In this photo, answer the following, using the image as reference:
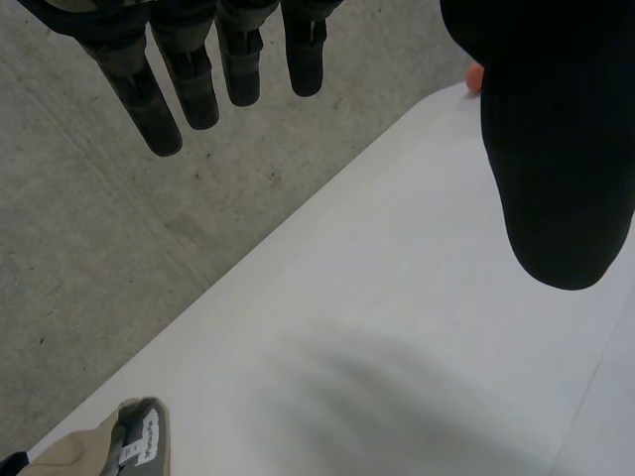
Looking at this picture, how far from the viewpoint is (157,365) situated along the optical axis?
1.618 ft

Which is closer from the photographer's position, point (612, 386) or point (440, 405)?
point (612, 386)

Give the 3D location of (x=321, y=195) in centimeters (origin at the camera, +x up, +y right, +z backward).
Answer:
(8.2, 0.6, -70.5)

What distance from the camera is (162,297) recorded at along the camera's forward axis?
1.959ft

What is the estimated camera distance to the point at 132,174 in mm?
571

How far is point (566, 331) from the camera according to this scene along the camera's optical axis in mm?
212

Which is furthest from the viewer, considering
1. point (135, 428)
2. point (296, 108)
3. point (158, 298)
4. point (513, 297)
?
point (296, 108)

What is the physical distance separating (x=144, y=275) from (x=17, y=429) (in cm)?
24.6

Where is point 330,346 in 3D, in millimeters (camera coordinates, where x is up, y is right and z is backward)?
(-86, 10, -318)

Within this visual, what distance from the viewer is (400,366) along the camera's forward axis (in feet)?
0.847

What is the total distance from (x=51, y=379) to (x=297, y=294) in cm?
37.1

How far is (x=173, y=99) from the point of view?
596 mm

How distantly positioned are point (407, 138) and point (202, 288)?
1.433ft

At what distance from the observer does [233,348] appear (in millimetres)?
409

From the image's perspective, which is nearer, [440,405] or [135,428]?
[440,405]

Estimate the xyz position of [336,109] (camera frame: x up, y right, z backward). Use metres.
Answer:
(0.261, 0.036, -0.770)

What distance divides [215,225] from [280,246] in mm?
122

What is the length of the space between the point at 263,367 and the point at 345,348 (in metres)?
0.087

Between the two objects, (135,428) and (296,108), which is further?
(296,108)

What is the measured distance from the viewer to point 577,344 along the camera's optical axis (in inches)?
7.95

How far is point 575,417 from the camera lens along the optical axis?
0.572 feet

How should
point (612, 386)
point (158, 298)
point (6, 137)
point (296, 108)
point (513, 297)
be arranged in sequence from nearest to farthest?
point (612, 386) → point (513, 297) → point (6, 137) → point (158, 298) → point (296, 108)

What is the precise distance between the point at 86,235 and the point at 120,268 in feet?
0.209
